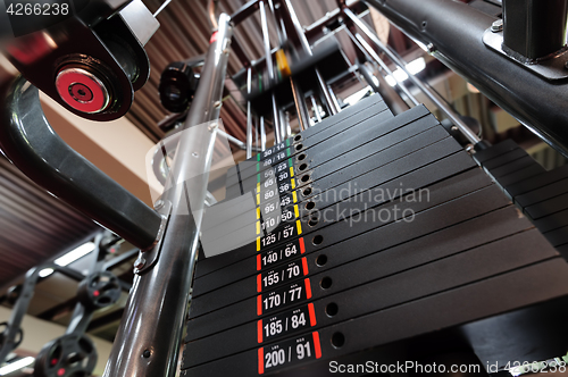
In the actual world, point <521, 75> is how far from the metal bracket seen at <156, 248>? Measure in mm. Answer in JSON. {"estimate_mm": 526}
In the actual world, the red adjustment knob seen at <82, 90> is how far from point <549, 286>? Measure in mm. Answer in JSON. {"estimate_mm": 491}
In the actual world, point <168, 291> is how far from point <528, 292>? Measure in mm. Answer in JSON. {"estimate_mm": 437}
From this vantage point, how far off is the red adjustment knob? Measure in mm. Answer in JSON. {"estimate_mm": 461}
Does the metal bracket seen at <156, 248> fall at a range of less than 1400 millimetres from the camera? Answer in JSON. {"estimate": true}
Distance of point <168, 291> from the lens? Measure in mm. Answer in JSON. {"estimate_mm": 617}
